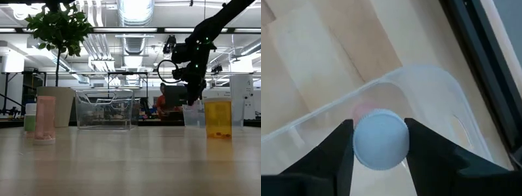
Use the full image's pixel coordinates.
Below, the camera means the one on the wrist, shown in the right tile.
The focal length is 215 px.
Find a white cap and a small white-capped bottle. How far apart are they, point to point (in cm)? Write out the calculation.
White cap: pixel (363, 143), depth ≈ 9.2 cm
Small white-capped bottle: pixel (379, 139), depth ≈ 9.2 cm
Offset in the image plane ≈ 0.7 cm
Depth offset = 9.2 - 9.2 = 0.0 cm
Straight-line distance = √(offset in the image plane² + depth offset²) = √(0.7² + 0.0²) = 0.7 cm
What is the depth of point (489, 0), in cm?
18.3
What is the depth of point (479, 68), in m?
0.180
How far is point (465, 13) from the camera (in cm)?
16.8
